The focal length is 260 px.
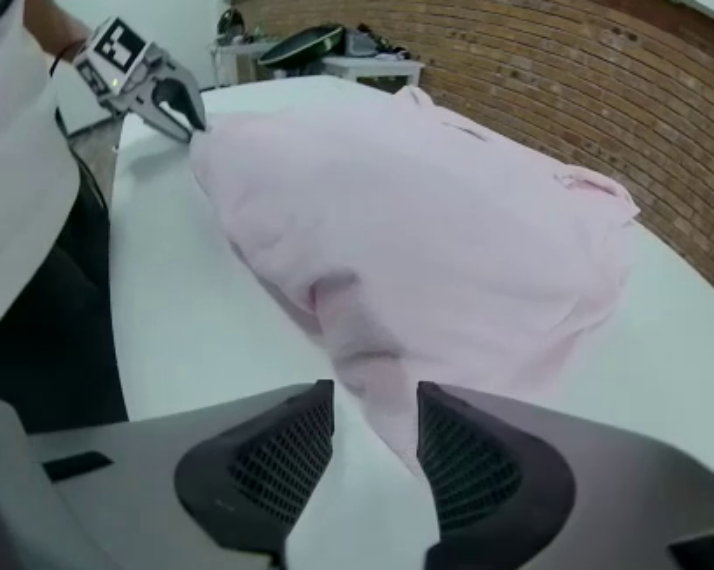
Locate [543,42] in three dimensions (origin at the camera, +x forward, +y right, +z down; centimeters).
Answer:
(74.9, 84.8, -108.6)

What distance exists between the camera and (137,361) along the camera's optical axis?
0.134m

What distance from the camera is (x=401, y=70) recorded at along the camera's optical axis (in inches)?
47.12

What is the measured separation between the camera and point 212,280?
0.177 meters

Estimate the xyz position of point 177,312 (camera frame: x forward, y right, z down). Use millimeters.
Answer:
(157, -118, 20)

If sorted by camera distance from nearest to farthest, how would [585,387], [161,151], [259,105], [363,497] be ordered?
[363,497]
[585,387]
[161,151]
[259,105]

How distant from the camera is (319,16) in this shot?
60.70 inches

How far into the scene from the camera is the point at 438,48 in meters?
1.123

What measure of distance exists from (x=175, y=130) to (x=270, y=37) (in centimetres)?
312.6

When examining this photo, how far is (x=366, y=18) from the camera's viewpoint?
1295mm

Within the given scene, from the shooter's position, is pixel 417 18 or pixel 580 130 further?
pixel 417 18

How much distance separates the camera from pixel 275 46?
1.043m

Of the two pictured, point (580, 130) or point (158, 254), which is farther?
point (580, 130)

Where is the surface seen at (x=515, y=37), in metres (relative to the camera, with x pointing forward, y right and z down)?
(0.820, 0.754, -1.167)

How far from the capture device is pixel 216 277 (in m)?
0.179

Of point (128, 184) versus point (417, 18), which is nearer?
point (128, 184)

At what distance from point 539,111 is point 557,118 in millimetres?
94

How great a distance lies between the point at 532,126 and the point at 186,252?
4.974ft

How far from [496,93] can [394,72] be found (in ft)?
1.857

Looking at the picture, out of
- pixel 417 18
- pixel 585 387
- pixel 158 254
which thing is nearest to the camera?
pixel 585 387

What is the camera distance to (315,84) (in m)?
0.586

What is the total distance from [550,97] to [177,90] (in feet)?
4.739

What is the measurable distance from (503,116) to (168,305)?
1.581m
